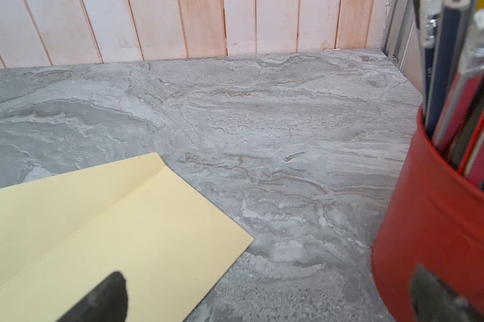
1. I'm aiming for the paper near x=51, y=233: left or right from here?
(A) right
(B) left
B
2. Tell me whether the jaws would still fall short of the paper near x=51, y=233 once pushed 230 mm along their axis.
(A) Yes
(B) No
B
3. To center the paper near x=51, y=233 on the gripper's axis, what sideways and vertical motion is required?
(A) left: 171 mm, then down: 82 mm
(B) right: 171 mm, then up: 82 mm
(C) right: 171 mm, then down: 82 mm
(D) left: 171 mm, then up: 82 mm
A
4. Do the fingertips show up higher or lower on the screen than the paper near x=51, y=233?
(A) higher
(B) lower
B
